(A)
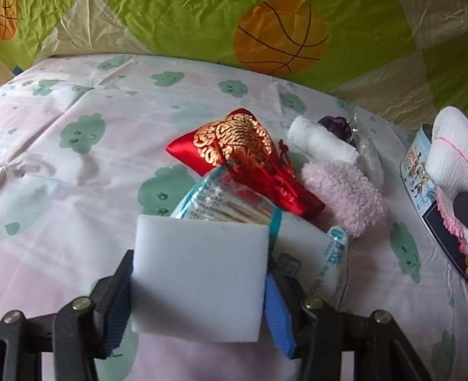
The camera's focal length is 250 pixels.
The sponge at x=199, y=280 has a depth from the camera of 3.7 in.
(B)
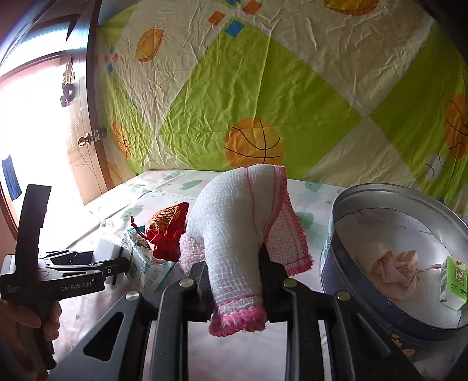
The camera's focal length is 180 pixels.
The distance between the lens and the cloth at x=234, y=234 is 3.6 in.
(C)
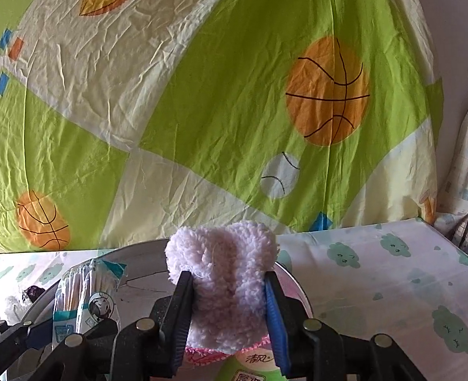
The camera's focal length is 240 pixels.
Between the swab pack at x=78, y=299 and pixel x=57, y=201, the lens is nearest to the swab pack at x=78, y=299.
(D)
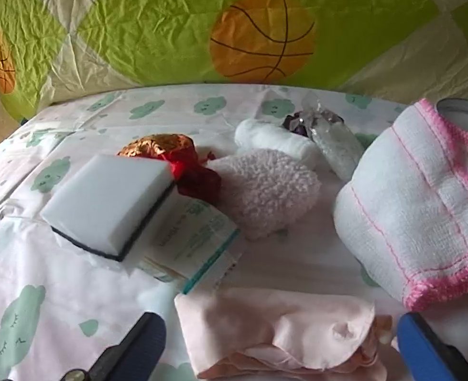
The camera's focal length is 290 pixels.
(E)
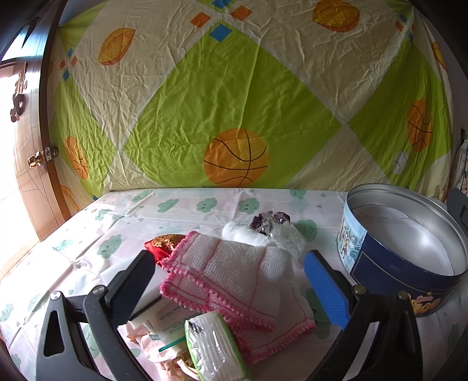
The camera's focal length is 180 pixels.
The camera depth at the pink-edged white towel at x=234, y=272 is 5.4 in.
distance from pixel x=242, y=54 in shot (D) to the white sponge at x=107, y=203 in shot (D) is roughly 13.2 in
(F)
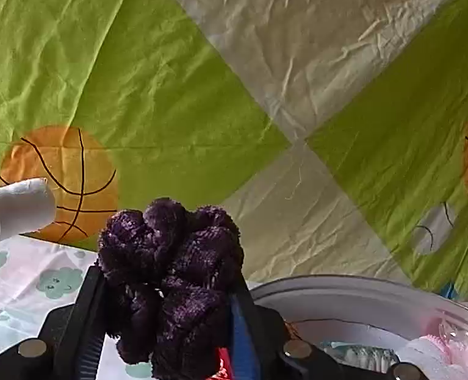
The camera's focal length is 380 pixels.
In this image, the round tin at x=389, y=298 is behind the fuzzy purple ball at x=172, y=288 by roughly 8.9 in.
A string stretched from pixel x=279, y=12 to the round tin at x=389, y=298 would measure 11.7 in.
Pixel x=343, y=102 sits 14.9 in from the camera.
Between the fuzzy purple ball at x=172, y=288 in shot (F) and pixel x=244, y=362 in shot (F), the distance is 1.2 in.
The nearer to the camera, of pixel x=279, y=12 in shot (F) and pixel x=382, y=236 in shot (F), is pixel x=279, y=12 in shot (F).
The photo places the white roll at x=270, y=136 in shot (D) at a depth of 9.7 in.
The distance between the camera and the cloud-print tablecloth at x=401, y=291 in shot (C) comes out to 8.4 in.
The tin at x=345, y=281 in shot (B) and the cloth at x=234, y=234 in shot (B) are 4.2 in apart.
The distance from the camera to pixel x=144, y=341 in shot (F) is 4.0 in.
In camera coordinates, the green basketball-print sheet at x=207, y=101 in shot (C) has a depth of 12.8 in.
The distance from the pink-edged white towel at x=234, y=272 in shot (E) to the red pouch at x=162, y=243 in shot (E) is 4.5 in.
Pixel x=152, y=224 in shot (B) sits 9.8 in from the camera.
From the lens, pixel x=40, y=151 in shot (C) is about 12.3 in away.
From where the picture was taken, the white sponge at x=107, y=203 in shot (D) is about 5.0 in away.
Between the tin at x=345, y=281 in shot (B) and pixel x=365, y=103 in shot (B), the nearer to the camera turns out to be the tin at x=345, y=281 in shot (B).
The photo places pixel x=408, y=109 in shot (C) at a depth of 11.1 in.
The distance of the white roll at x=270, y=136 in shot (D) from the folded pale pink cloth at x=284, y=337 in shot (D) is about 6.9 in.
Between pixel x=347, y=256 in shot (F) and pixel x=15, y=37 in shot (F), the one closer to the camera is pixel x=15, y=37 in shot (F).
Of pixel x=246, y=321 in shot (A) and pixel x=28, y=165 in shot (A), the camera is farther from pixel x=28, y=165 in shot (A).
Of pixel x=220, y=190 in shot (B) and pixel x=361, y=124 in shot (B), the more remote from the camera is pixel x=361, y=124 in shot (B).
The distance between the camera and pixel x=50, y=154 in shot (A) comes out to 6.7 in.
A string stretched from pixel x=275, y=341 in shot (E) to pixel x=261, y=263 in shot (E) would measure 2.9 in.
